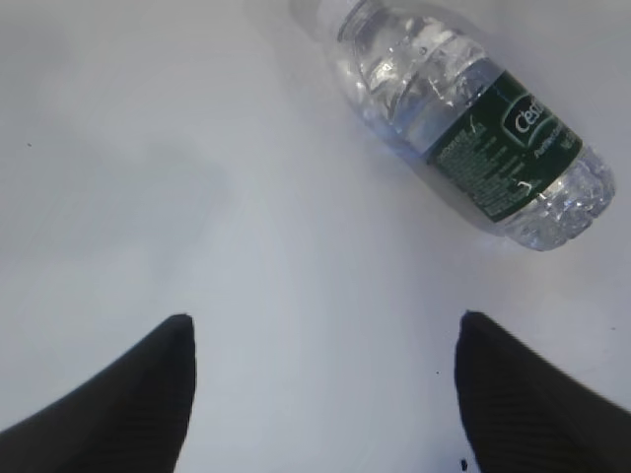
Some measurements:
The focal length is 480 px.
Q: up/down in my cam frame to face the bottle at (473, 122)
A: The answer is up.
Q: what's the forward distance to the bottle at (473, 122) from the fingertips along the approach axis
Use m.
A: 0.13 meters in the pointing direction.
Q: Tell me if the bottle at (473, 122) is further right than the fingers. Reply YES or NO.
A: YES
